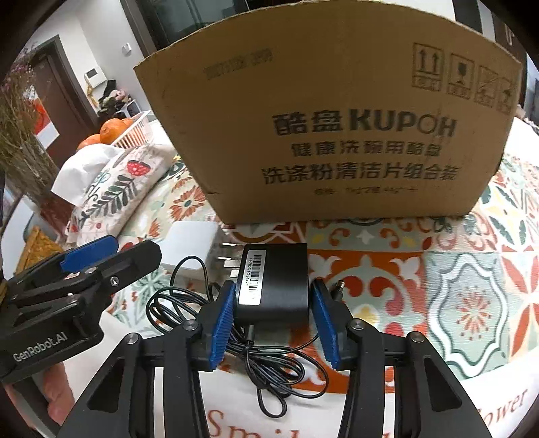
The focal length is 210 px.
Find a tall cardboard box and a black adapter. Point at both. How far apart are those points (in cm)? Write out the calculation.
Tall cardboard box: pixel (330, 108), depth ≈ 8.5 cm
Black adapter: pixel (272, 289), depth ≈ 10.8 cm
Offset across the image ≈ 9.5 cm
Depth offset = 10.8 - 8.5 = 2.3 cm
Total distance = sqrt(offset across the image^2 + depth offset^2) = sqrt(9.5^2 + 2.3^2) = 9.8 cm
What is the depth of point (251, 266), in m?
0.12
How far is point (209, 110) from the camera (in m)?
0.09
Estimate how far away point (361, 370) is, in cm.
5.0
